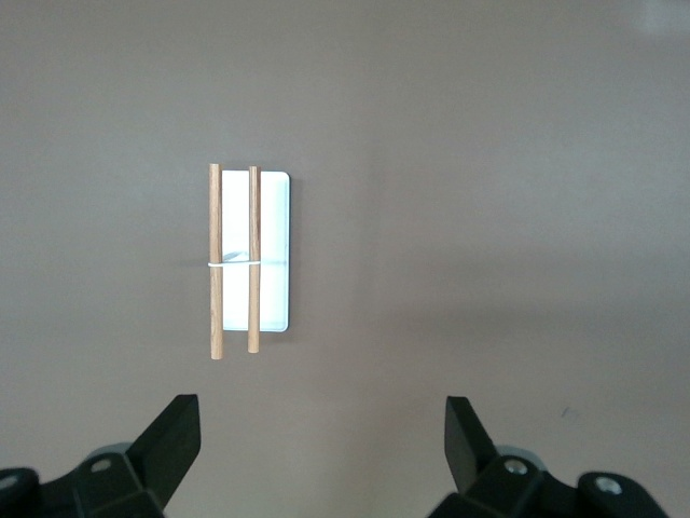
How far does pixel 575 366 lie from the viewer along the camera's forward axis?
66.0 centimetres

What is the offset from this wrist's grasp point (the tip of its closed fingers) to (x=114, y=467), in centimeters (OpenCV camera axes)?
(-5.1, -0.8, -5.5)

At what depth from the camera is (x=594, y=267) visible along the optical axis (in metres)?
0.643

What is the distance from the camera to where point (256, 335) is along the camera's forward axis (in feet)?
1.831

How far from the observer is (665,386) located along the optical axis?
66.4 centimetres

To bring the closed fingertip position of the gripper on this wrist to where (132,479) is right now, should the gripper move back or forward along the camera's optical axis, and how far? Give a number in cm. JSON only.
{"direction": "back", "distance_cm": 5.6}

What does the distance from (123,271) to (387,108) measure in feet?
1.549

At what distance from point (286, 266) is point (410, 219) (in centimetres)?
20.0

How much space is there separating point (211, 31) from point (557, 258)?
619mm

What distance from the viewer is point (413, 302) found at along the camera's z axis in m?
0.648

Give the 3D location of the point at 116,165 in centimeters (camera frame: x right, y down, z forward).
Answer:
(-34.8, -14.7, 62.4)

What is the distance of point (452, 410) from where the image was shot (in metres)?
0.146

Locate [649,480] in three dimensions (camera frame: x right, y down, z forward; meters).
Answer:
(0.494, 0.356, 0.681)

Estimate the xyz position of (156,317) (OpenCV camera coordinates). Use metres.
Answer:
(-0.299, 0.084, 0.649)

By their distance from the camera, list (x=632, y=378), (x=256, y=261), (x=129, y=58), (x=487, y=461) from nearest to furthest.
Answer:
(x=487, y=461)
(x=256, y=261)
(x=129, y=58)
(x=632, y=378)

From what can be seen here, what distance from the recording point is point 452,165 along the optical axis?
2.053 ft

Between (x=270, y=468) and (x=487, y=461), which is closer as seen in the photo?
(x=487, y=461)

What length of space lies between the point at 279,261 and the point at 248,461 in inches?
13.11

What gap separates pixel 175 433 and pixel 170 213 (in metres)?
0.560

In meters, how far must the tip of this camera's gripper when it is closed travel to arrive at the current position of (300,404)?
0.530

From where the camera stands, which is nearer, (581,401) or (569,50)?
(569,50)

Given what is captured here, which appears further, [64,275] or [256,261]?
[64,275]

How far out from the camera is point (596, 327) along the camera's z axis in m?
0.653

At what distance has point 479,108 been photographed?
61.7cm

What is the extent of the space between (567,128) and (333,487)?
0.670 metres

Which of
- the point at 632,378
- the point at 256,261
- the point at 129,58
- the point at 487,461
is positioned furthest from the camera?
the point at 632,378

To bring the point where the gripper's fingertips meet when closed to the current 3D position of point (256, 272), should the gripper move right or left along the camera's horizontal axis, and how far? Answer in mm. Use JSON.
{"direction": "left", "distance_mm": 110}
